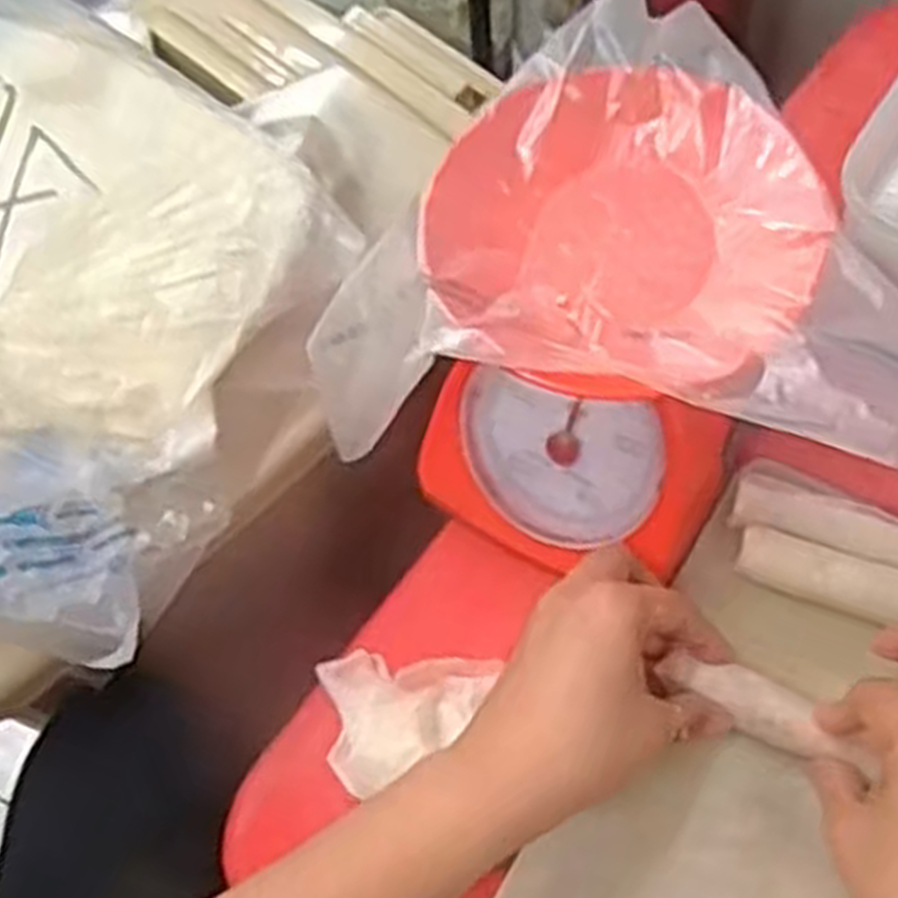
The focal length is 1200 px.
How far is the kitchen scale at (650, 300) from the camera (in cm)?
56.9
